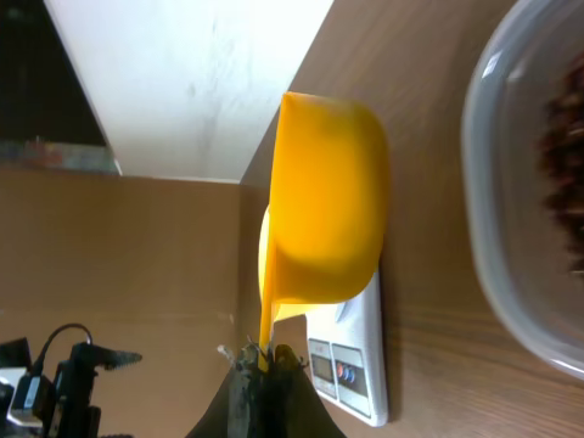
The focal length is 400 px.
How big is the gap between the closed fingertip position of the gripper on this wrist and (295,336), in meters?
0.52

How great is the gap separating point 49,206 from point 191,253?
42.6cm

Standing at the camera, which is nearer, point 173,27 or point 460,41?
point 460,41

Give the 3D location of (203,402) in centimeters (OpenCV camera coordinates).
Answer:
(-24.4, 50.5, 107.5)

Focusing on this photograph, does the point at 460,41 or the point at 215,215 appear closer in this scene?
the point at 460,41

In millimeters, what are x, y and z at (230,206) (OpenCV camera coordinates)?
(-192, -39, 1220)

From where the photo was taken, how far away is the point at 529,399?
0.661 feet

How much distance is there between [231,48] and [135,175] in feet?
2.27

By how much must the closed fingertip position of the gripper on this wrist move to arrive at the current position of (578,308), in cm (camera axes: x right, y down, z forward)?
(9.1, -0.8, 2.8)

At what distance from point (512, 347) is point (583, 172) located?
119 millimetres

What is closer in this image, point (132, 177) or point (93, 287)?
point (93, 287)

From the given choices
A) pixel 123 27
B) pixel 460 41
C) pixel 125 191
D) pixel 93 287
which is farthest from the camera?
pixel 125 191

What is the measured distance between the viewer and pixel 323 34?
55.1 centimetres

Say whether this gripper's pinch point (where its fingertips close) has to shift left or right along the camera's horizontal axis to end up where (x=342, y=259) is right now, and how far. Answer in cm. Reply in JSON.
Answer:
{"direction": "right", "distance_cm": 1.8}

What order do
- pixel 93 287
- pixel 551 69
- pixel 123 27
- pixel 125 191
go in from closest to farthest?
pixel 551 69 → pixel 123 27 → pixel 93 287 → pixel 125 191

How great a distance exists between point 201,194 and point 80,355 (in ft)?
2.49

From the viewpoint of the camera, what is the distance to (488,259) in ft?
0.45

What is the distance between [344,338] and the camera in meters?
0.36

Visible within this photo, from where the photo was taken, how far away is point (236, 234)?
3.940ft

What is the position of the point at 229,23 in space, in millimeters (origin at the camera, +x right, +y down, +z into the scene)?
(-89, -277, 553)

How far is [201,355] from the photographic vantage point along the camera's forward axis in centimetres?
109.9

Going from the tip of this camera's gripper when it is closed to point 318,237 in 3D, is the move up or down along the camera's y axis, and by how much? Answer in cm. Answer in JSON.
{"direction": "up", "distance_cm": 3.0}

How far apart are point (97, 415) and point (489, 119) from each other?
1.842ft

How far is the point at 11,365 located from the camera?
48.3 centimetres

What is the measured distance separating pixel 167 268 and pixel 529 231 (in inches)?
43.19

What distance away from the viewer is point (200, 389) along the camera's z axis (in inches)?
42.51

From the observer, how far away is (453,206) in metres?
0.27
